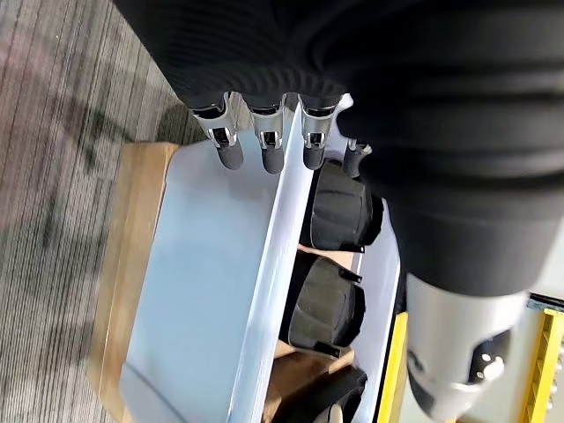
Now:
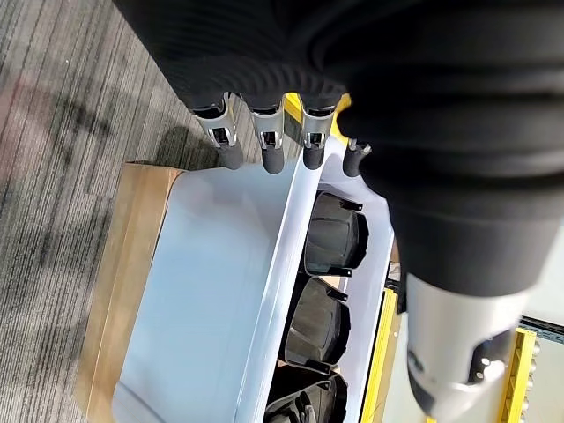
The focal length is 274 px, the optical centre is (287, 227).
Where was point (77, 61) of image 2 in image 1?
[68, 36]
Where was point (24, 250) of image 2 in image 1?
[26, 233]
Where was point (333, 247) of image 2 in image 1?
[344, 222]
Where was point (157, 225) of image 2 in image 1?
[156, 203]
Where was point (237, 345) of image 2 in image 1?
[234, 324]
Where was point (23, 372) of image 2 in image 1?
[34, 354]
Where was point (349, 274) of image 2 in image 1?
[362, 250]
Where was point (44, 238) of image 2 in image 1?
[46, 221]
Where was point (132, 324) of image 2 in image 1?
[136, 306]
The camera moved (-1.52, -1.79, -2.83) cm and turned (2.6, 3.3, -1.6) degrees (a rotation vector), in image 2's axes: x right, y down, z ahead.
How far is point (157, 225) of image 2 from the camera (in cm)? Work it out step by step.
Same point in image 1: (156, 203)
Lens distortion: small
With the camera's turn undone = (156, 203) rotated by (-2.6, -3.3, 1.6) degrees = (137, 211)
Shift in x = 137 - 157 = -20 px
Pixels from centre = 137 - 287 = -150 px
Depth = (focal length * move right - pixels from centre * move ahead) / shift = (274 * (-1.52) - (-150) * (-2.83)) / (-20) = (-416.48 - 424.5) / (-20) = -840.98 / (-20) = 42.0 cm
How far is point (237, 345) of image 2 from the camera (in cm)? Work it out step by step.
Same point in image 1: (234, 324)
Lens distortion: small
With the camera's turn undone = (234, 324) rotated by (-2.6, -3.3, 1.6) degrees = (213, 338)
Shift in x = 213 - 237 = -24 px
Pixels from centre = 213 - 287 = -74 px
Depth = (focal length * move right - pixels from centre * move ahead) / shift = (274 * (-1.52) - (-74) * (-2.83)) / (-24) = (-416.48 - 209.42) / (-24) = -625.9 / (-24) = 26.1 cm
